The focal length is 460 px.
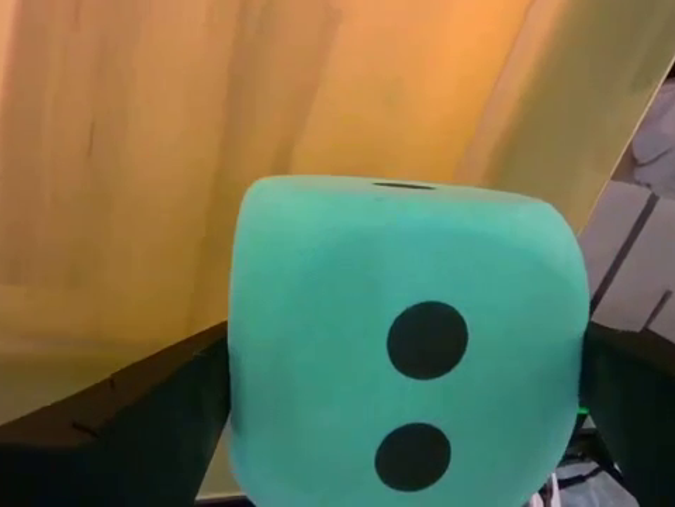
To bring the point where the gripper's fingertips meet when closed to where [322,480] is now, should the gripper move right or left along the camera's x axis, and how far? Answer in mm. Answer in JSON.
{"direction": "left", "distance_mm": 20}

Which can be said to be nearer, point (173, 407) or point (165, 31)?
point (173, 407)

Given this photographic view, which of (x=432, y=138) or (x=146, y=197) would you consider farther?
(x=432, y=138)

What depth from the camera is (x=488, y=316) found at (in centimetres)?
9.0

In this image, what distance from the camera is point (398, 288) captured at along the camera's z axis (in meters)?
0.087

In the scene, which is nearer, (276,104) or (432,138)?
(276,104)

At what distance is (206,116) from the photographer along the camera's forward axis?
15.9 centimetres

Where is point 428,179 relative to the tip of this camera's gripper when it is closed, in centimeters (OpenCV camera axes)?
(2.4, -5.4, 9.7)

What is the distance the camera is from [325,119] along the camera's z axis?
175mm

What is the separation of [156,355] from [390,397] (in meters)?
0.045

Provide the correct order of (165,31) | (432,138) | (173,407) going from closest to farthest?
(173,407) < (165,31) < (432,138)

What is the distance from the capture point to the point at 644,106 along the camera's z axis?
15.0 centimetres

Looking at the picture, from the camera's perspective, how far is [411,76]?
181mm

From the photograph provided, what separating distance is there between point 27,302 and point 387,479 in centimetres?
13.8

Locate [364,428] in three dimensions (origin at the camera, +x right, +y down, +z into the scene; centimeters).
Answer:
(0.6, 3.5, 9.1)

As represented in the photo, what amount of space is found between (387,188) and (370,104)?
99 millimetres

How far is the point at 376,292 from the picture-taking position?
87mm

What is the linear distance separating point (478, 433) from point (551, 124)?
5.26 inches

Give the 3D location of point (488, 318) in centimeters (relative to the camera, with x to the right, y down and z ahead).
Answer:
(3.0, 1.3, 9.0)

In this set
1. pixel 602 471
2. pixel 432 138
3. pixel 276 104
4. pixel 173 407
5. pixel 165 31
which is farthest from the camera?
pixel 602 471

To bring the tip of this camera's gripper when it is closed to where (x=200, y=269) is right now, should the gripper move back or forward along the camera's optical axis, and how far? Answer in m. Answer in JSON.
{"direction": "forward", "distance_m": 0.073}

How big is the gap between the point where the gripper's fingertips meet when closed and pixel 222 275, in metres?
0.101

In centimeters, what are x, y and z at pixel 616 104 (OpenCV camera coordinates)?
(10.1, -5.4, 15.7)

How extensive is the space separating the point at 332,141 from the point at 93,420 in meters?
0.139

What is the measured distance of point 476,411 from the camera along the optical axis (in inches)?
3.65

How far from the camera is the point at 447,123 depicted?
0.645 feet

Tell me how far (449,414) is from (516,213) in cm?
4.4
